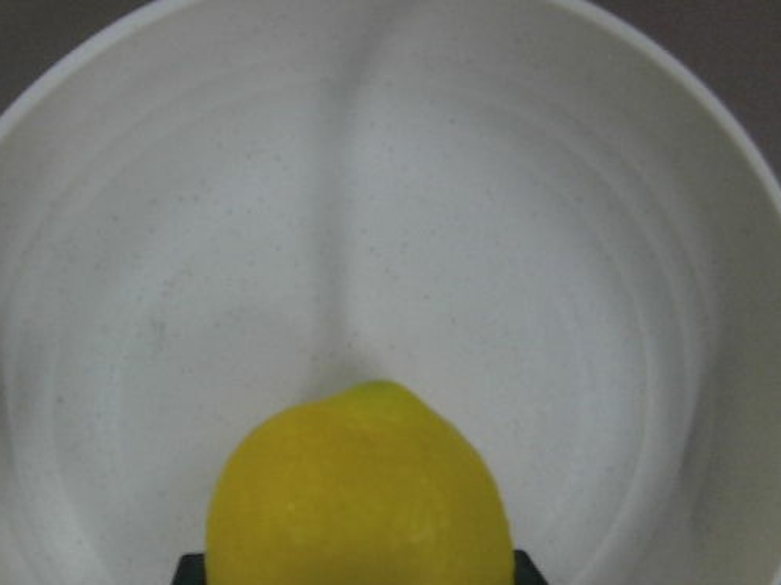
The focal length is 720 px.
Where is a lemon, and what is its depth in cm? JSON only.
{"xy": [359, 557], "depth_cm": 12.8}
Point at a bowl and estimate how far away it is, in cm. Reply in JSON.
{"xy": [323, 173], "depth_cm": 16.3}
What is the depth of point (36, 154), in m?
0.152
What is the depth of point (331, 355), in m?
0.172
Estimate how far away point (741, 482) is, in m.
0.170
